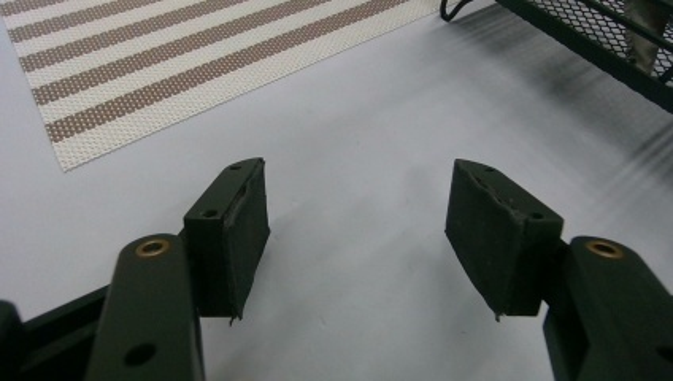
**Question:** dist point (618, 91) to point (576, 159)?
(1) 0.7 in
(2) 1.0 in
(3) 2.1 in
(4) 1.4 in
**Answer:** 3

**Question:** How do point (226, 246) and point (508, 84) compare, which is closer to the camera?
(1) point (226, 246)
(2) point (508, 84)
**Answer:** 1

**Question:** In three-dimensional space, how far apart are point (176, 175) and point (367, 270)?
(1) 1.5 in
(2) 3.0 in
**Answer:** 2

